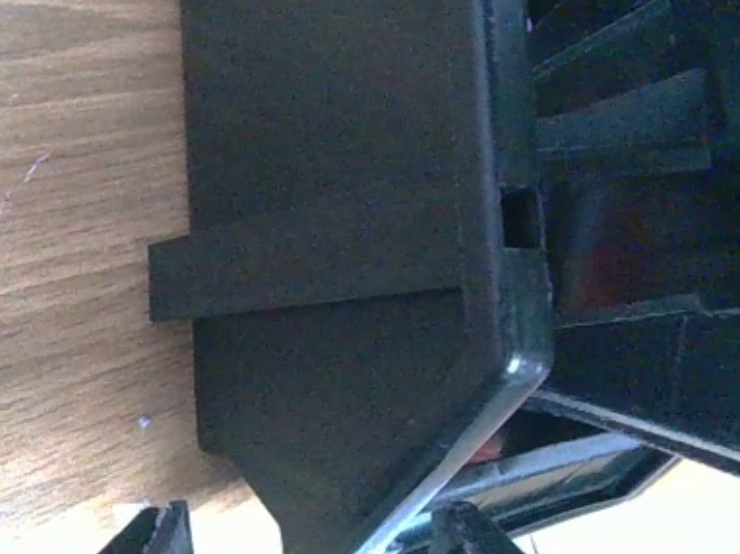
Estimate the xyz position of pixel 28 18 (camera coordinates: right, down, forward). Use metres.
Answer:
(-0.059, -0.045, 0.126)

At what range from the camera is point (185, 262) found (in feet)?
0.419

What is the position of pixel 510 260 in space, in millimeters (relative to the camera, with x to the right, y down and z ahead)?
(14, -2, 80)

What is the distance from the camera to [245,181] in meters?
0.125

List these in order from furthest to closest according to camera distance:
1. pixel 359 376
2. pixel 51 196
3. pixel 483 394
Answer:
1. pixel 51 196
2. pixel 359 376
3. pixel 483 394

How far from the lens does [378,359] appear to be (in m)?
0.098

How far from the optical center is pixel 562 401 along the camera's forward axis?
0.114m

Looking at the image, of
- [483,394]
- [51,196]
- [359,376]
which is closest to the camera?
[483,394]

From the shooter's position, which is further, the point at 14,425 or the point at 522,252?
the point at 14,425

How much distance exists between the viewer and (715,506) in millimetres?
305

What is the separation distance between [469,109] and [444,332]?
0.083 ft

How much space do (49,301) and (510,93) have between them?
83 millimetres

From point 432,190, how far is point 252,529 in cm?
9.0

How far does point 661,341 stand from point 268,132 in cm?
6.5

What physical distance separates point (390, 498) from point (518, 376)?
0.023m

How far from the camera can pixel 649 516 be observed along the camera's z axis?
265 mm

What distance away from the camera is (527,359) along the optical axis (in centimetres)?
7.8

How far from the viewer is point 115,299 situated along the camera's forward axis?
0.436 ft

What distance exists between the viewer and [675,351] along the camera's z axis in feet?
0.330

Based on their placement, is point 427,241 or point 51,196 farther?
point 51,196

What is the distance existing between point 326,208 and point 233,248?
0.022m

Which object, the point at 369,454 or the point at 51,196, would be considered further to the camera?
the point at 51,196

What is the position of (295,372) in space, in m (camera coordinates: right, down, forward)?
(-0.011, 0.014, 0.113)
